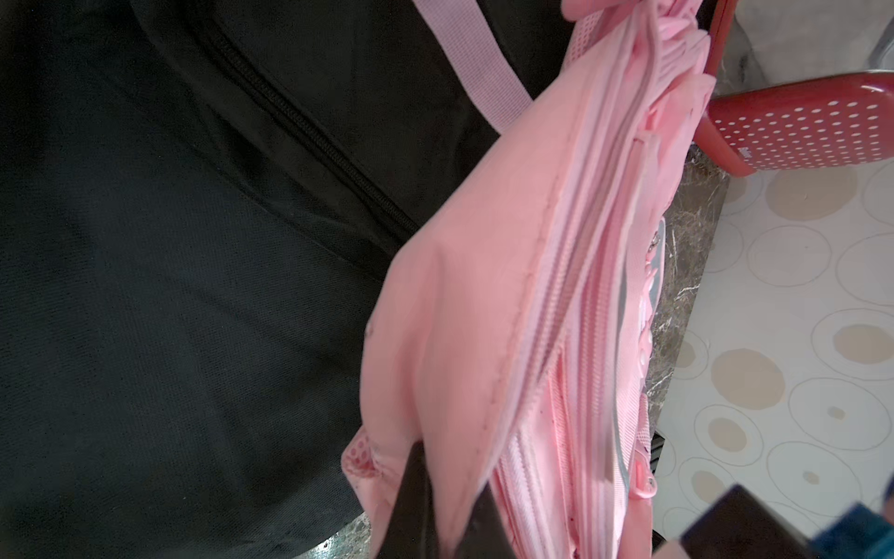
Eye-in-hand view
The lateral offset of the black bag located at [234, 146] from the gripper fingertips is 93 millimeters left.
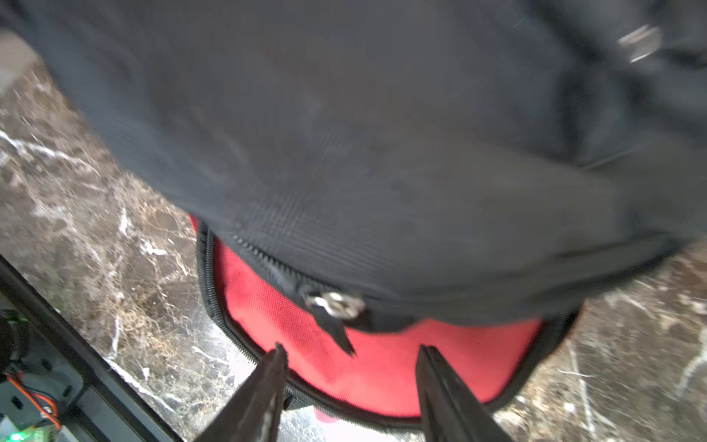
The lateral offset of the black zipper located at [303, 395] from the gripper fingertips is 32 millimeters left.
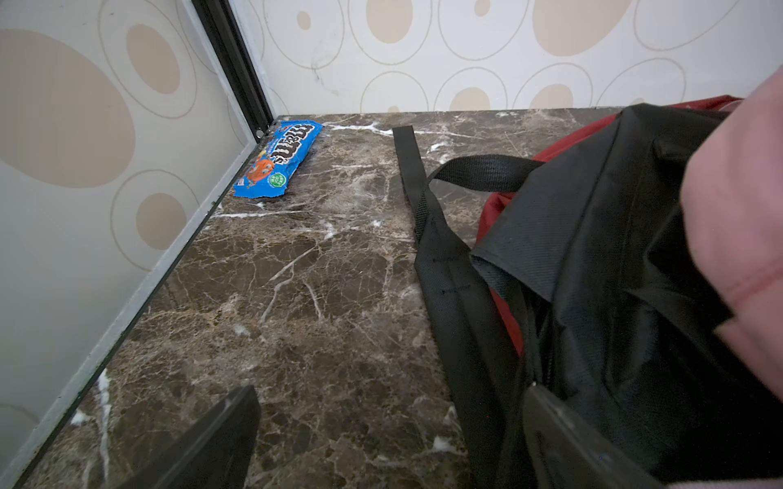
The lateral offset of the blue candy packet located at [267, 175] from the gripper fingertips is 125 millimeters left.
